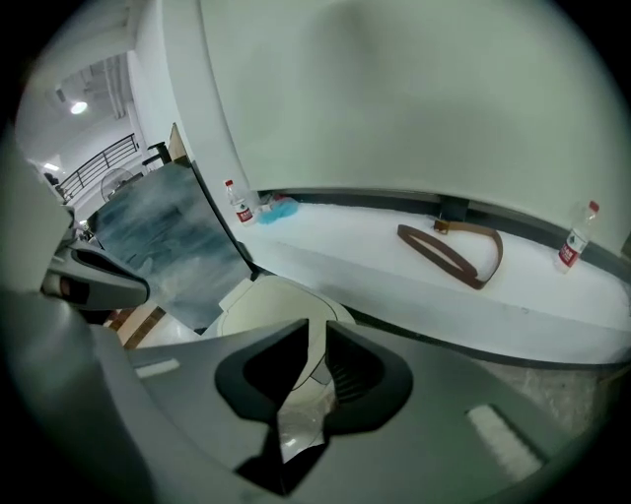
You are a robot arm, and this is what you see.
Q: How far back from the lens is pixel (321,367)?
A. 19.5 centimetres
B. 74.7 centimetres
C. 38.2 centimetres
A: A
Q: How far back from the lens is pixel (416,162)?
A. 31.5 centimetres
B. 3.2 centimetres
C. 6.8 centimetres
D. 14.7 centimetres
A: A
Q: How far back from the lens is the brown strap at (440,258)?
A. 29.1 centimetres
B. 15.4 centimetres
C. 55.0 centimetres
D. 103.9 centimetres
A: A
Q: How far back from the lens is pixel (200,225)?
A. 60.7 centimetres
B. 131.0 centimetres
C. 282.6 centimetres
A: A
Q: How far back from the lens is pixel (182,278)?
A. 57.2 centimetres
B. 119.2 centimetres
A: A
Q: How far back from the lens is pixel (407,250)?
A. 20.4 centimetres
B. 36.1 centimetres
A: B
Q: Would you say pixel (200,142) sits under 120 centimetres away from the camera?
A. Yes
B. No
A: A
